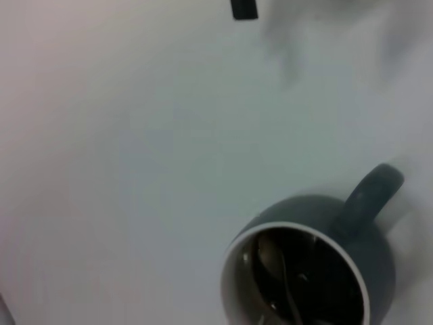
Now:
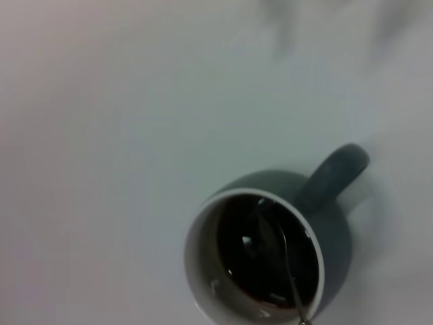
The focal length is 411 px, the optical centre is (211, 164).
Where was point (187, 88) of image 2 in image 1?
[200, 142]
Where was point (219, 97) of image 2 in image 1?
[231, 147]
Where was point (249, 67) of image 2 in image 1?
[257, 116]
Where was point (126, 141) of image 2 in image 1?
[147, 198]
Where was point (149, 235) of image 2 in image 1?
[180, 291]
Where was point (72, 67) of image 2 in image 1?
[88, 133]
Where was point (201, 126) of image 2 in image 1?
[217, 177]
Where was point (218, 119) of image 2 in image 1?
[233, 169]
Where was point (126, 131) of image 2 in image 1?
[145, 189]
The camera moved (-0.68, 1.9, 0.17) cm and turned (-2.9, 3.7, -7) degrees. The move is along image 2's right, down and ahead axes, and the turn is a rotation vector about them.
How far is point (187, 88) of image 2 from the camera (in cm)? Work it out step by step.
In image 1: (200, 142)
Lens distortion: small
Corrected for the turn = (200, 142) rotated by (2.9, -3.7, 7) degrees = (177, 118)
Disparity in y = 118 - 88 = 30 px
Pixels from centre = 118 - 164 = -46 px
Depth = (focal length * move down - pixels from centre * move ahead) / disparity = (411 * 1.9 - (-46) * 0.17) / 30 = (780.9 - (-7.82)) / 30 = 788.72 / 30 = 26.3 cm
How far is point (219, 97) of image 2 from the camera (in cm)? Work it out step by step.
In image 1: (231, 147)
Lens distortion: small
Corrected for the turn = (231, 147) rotated by (2.9, -3.7, 7) degrees = (208, 127)
Disparity in y = 127 - 97 = 30 px
Pixels from centre = 127 - 164 = -37 px
Depth = (focal length * move down - pixels from centre * move ahead) / disparity = (411 * 1.9 - (-37) * 0.17) / 30 = (780.9 - (-6.29)) / 30 = 787.19 / 30 = 26.2 cm
